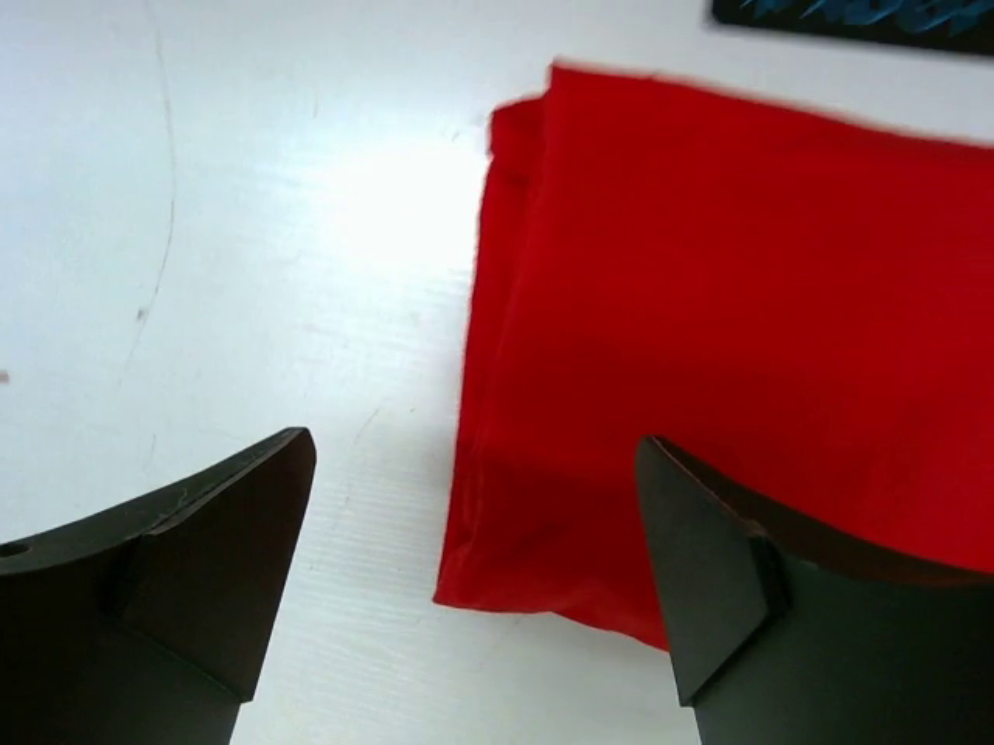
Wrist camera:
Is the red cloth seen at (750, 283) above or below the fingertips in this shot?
above

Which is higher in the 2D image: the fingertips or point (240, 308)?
point (240, 308)

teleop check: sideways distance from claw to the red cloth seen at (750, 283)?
right: 4 in

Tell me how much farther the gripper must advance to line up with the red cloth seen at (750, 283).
3 in

